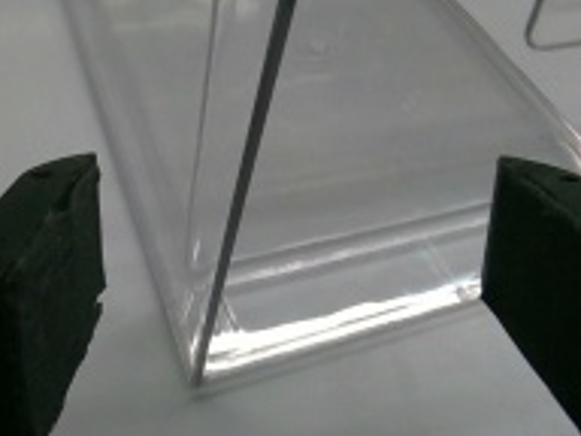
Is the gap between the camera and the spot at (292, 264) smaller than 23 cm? Yes.
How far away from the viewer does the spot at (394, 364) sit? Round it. The depth is 17 cm.
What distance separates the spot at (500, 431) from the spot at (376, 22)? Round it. Close to 16 cm.
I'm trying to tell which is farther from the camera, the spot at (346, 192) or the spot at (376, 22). My answer is the spot at (376, 22).
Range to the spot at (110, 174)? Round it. 18 cm, roughly.
